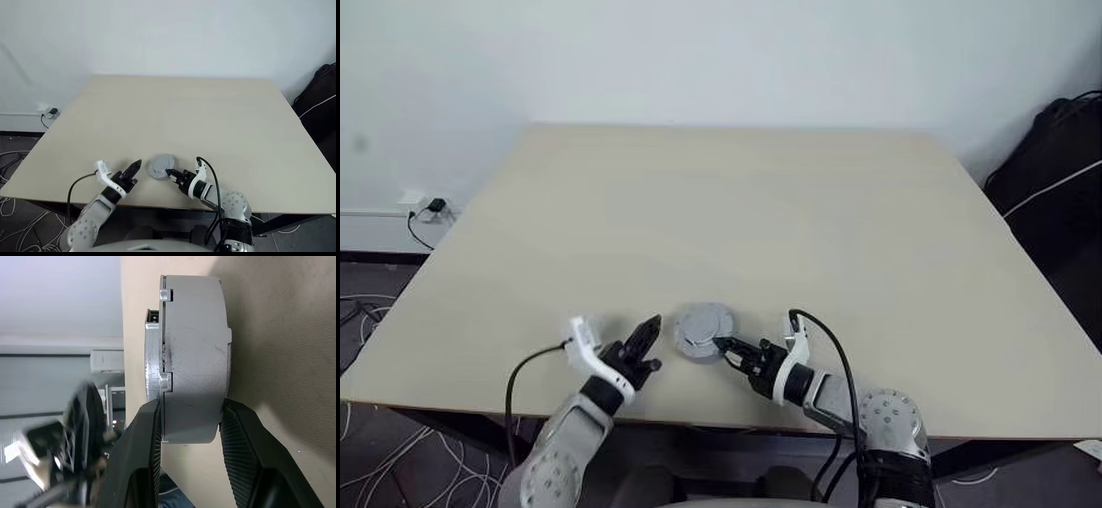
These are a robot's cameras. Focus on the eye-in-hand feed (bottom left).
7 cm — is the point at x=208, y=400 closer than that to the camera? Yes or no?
No.
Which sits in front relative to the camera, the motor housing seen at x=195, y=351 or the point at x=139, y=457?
The point at x=139, y=457.
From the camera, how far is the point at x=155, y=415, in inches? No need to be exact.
3 in.
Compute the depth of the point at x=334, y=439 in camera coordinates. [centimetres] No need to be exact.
7 cm.
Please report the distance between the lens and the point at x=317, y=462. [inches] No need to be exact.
3 in.
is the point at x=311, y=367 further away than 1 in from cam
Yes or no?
Yes.
